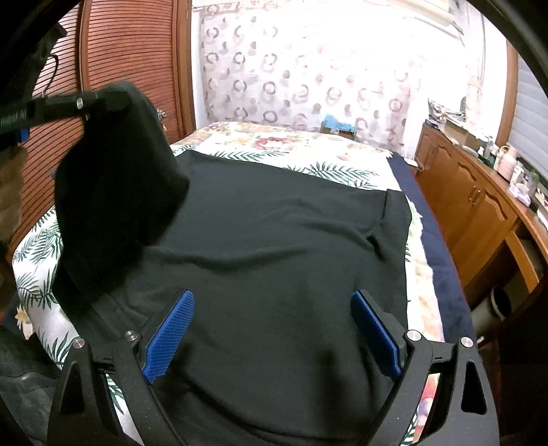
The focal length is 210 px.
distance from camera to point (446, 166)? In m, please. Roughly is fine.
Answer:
1.21 m.
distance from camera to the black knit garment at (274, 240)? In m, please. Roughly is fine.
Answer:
0.23 m.
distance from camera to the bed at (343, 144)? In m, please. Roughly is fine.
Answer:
1.28 m.
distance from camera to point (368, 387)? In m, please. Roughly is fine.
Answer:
0.11 m.
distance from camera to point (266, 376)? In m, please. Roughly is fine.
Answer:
0.13 m.
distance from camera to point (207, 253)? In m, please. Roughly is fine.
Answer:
0.21 m.
